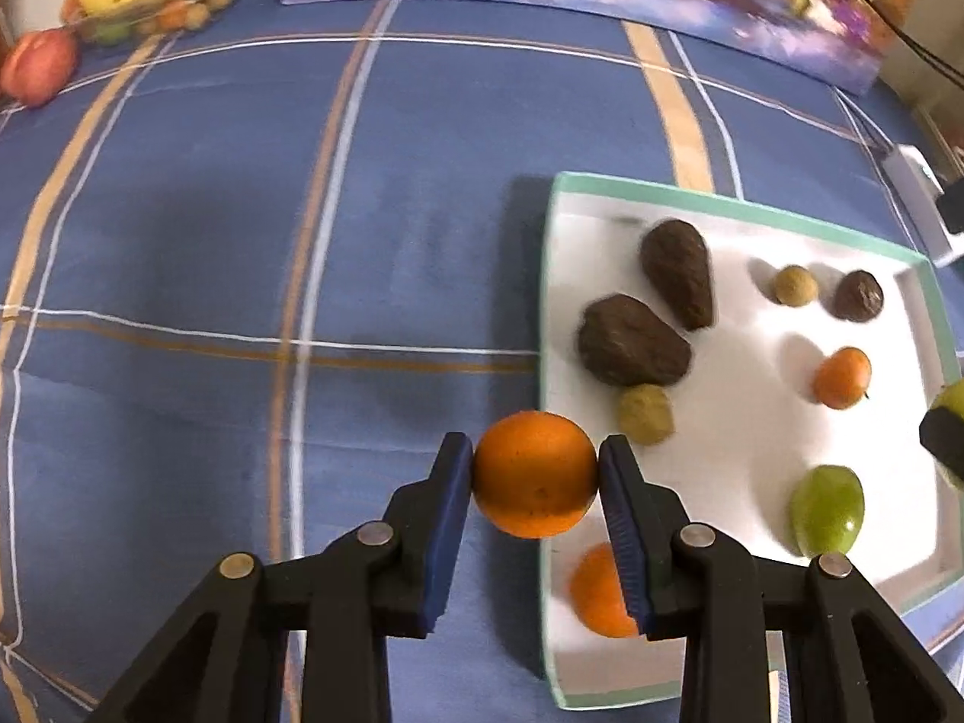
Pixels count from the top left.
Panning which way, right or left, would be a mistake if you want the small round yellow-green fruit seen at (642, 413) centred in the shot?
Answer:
left
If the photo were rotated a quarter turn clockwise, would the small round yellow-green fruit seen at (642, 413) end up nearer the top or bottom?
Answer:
bottom
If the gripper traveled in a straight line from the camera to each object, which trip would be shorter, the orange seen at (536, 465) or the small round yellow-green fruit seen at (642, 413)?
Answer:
the orange
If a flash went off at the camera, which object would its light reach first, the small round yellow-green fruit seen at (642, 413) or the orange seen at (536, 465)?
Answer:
the orange
